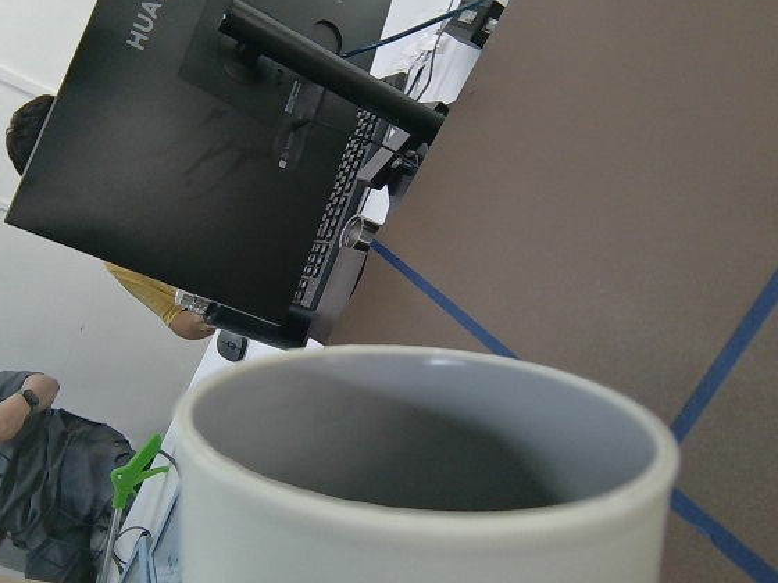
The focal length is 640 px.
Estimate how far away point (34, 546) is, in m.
1.811
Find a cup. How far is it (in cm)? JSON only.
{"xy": [371, 485], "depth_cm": 15.6}
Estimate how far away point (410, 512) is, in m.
0.083
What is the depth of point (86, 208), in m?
0.651
